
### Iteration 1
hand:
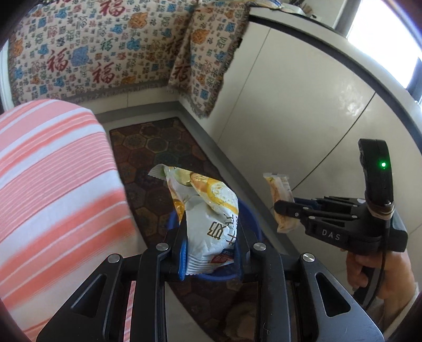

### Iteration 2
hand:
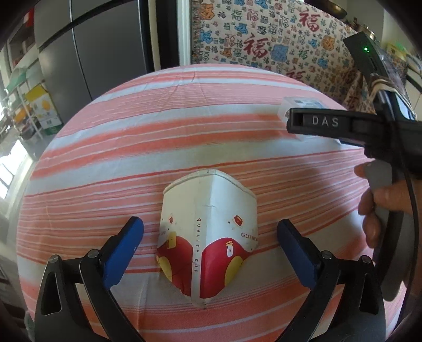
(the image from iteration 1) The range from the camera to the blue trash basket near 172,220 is 0.371 metres.
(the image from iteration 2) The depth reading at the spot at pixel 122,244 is 0.078 metres.
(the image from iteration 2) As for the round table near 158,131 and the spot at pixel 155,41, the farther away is the spot at pixel 155,41.
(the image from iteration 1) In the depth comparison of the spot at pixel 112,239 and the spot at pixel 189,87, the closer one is the spot at pixel 112,239.
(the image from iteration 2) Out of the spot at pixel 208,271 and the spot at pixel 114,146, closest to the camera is the spot at pixel 208,271.
